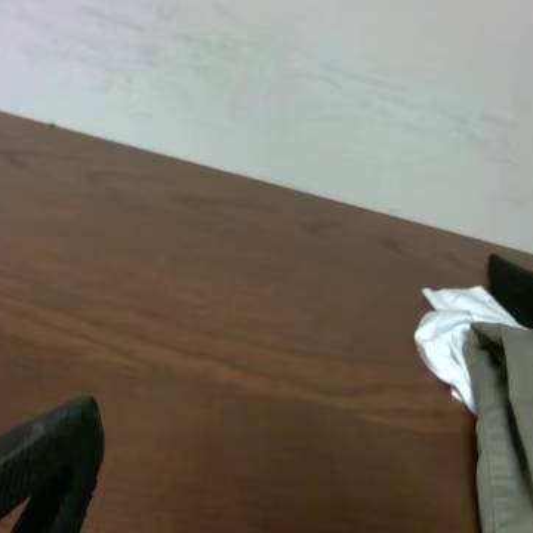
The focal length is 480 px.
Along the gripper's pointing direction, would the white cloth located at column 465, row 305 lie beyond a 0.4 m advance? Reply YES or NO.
NO

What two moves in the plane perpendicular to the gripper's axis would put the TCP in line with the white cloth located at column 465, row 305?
right: 0.122 m, down: 0.159 m

